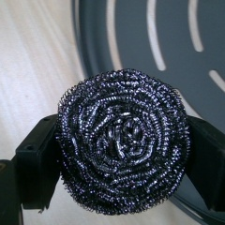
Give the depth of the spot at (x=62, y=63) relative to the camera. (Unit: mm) around 204 millimeters
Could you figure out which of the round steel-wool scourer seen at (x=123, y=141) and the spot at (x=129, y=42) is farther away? the spot at (x=129, y=42)
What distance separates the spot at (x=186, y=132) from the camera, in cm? around 8.4 centimeters
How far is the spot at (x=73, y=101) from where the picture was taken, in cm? around 8.2 centimeters
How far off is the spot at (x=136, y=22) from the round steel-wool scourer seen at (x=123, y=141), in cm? around 16.1 centimeters
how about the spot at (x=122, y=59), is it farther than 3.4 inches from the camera yes
